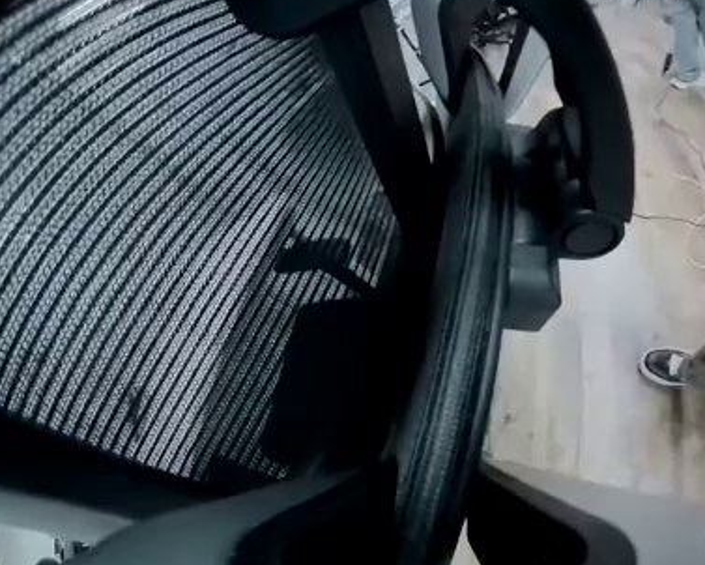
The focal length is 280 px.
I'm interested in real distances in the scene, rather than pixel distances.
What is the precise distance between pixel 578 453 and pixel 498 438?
25.3 cm

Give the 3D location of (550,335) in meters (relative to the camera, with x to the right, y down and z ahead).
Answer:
(0.638, 0.160, 0.755)

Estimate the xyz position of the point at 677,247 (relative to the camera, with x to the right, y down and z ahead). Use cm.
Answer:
(105.4, -17.5, 56.1)

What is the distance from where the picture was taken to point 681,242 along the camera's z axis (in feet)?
1.827

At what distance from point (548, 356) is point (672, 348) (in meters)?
0.391

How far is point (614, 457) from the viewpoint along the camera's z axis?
0.448 meters

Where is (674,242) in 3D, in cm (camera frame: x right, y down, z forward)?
(105.4, -19.6, 57.6)

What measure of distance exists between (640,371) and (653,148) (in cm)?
102.1

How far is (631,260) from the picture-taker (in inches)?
26.20

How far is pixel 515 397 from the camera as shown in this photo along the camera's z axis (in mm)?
740

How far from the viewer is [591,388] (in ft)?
1.928

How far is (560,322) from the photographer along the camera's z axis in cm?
75.3

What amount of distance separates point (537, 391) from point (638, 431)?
32.6 cm

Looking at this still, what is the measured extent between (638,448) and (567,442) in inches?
8.12

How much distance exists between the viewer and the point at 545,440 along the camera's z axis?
23.90 inches

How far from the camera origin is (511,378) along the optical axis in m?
0.781

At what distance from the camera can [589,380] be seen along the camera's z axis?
0.602 meters
